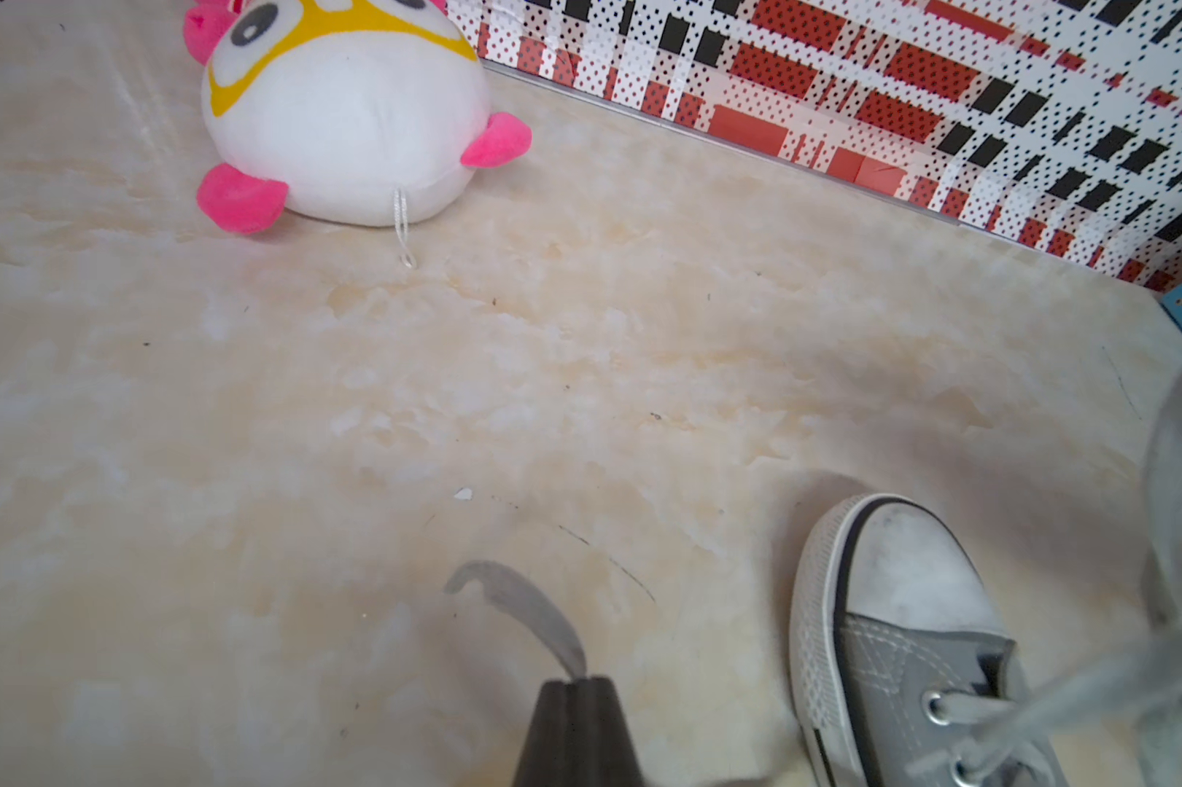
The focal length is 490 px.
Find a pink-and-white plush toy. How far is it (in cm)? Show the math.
Location: (348, 114)
Edges: (204, 122), (520, 122)
Size in the image = 520 − 204 = 316 px
Physical size ≈ 13.7 cm
Distance from the camera = focal length × physical size ÷ size in the image = 490 × 13.7 ÷ 316 = 21.2 cm
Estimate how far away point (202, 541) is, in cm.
17.1
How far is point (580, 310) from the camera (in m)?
0.26
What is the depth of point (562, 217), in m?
0.30
